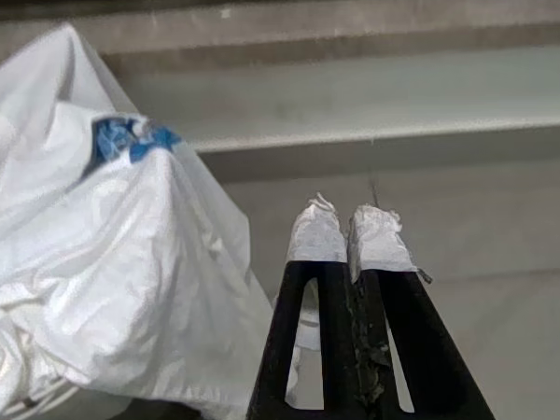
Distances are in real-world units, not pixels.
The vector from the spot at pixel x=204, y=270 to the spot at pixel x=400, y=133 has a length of 58 cm.
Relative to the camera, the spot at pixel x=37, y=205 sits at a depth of 58 cm.
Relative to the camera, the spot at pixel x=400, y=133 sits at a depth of 101 cm.
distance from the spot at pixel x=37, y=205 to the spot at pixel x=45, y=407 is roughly 21 cm
